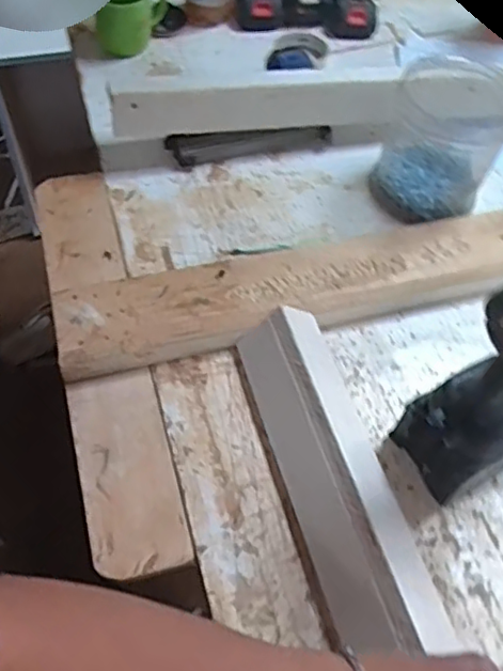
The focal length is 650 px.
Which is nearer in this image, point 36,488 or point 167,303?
point 167,303

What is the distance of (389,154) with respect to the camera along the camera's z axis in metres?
0.837

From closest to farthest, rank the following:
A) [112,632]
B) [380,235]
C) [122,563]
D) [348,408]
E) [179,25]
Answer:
[112,632]
[122,563]
[348,408]
[380,235]
[179,25]

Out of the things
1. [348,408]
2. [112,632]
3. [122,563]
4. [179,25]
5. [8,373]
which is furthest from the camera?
[8,373]

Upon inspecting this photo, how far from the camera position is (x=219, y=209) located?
804 millimetres

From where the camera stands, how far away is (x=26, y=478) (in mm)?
1597

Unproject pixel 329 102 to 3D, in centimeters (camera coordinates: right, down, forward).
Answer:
(10.4, -31.1, 84.5)

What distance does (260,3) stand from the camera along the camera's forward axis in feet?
3.368

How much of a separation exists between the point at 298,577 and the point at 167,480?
14.4 cm

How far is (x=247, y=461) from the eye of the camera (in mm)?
630

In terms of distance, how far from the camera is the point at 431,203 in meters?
0.810

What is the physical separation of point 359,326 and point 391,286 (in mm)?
62

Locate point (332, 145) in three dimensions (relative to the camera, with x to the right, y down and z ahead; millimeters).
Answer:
(113, -264, 886)

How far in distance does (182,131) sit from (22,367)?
962mm

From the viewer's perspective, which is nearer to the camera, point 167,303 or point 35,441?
point 167,303

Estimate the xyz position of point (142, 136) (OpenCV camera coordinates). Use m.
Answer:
(-0.140, -0.256, 0.809)

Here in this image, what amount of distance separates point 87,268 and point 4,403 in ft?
3.181

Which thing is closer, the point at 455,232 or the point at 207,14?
the point at 455,232

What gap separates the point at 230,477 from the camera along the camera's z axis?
62.1cm

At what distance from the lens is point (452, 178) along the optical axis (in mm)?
800

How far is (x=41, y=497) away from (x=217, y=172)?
108.3 centimetres

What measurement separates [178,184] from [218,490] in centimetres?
40.5

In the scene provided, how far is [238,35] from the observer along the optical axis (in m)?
1.037
